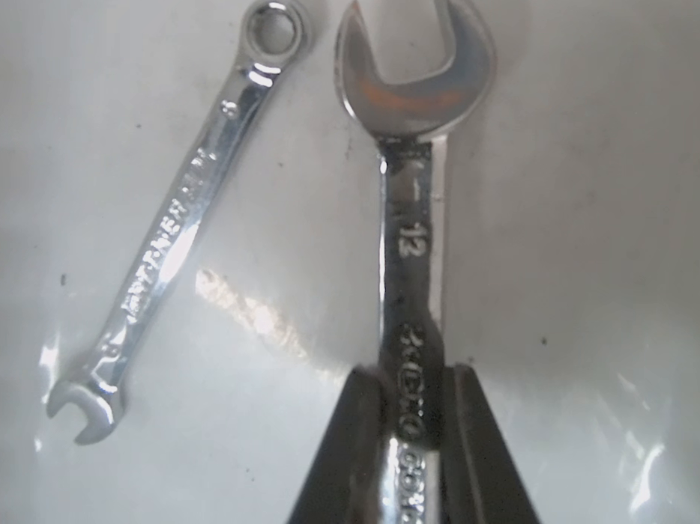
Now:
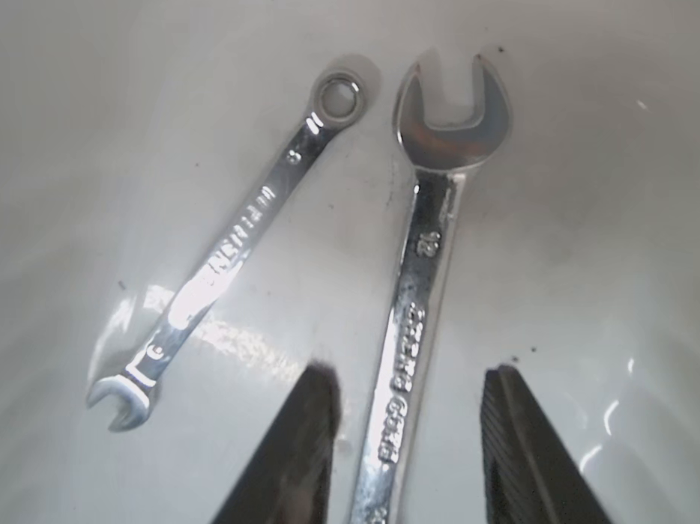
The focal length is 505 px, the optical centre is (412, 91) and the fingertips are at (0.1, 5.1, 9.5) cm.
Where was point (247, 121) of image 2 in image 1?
[168, 70]
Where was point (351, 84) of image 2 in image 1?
[289, 14]
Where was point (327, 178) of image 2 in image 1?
[271, 130]
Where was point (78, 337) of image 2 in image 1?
[20, 341]
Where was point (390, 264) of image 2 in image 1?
[363, 238]
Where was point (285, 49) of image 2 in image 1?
out of view
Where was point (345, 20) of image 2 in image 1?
out of view
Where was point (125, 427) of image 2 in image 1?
[92, 440]
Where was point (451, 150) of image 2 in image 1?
[419, 107]
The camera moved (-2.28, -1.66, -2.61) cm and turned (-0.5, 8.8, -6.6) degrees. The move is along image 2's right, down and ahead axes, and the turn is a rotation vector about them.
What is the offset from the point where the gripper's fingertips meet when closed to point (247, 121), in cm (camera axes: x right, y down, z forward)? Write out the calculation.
In image 1: (168, 70)
Lens distortion: small
Corrected for the turn = (168, 70) rotated by (0.5, -8.8, 6.6) degrees = (69, 28)
Parallax in x = 69 - 247 = -178 px
Pixels from centre = 69 - 412 = -343 px
Depth = (focal length * move right - pixels from centre * move ahead) / parallax = (505 * (-2.28) - (-343) * (-2.61)) / (-178) = (-1151.4 - 895.23) / (-178) = -2046.63 / (-178) = 11.5 cm
Right of the camera = (x - centre x) * depth / focal length = (247 - 412) * 11.5 / 505 = -3.8 cm
Down from the camera = (y - centre y) * depth / focal length = (121 - 91) * 11.5 / 505 = 0.7 cm
Offset = (right, down, depth) - fingertips = (-3.8, 0.7, 11.5) - (0.1, 5.1, 9.5) = (-3.9, -4.4, 2.0) cm
Between the fingers? no
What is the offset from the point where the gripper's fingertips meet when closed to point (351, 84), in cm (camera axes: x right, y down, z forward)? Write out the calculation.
In image 1: (289, 14)
Lens distortion: small
Corrected for the turn = (289, 14) rotated by (0.5, -8.8, 6.6) degrees = (214, -13)
Parallax in x = 214 - 351 = -137 px
Pixels from centre = 214 - 412 = -198 px
Depth = (focal length * move right - pixels from centre * move ahead) / parallax = (505 * (-2.28) - (-198) * (-2.61)) / (-137) = (-1151.4 - 516.78) / (-137) = -1668.18 / (-137) = 12.2 cm
Right of the camera = (x - centre x) * depth / focal length = (351 - 412) * 12.2 / 505 = -1.5 cm
Down from the camera = (y - centre y) * depth / focal length = (84 - 91) * 12.2 / 505 = -0.2 cm
Offset = (right, down, depth) - fingertips = (-1.5, -0.2, 12.2) - (0.1, 5.1, 9.5) = (-1.6, -5.3, 2.7) cm
Between the fingers? no
